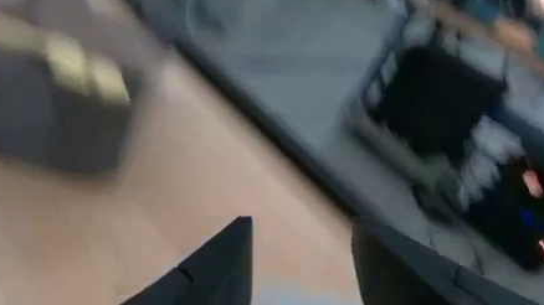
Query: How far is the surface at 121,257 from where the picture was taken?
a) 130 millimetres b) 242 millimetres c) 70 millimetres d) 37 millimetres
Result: b
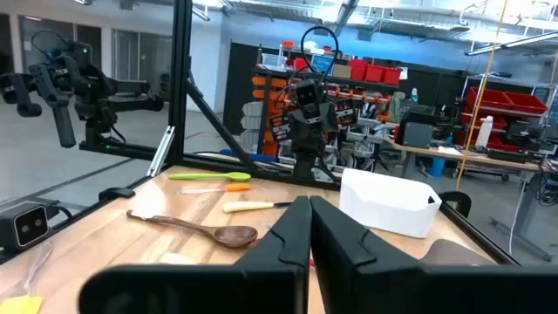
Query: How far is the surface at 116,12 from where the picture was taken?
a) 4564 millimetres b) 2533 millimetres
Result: a
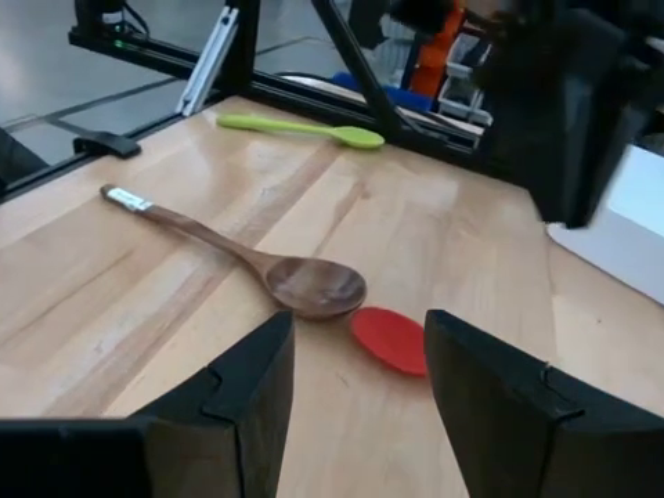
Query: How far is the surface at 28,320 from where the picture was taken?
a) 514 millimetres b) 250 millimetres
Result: b
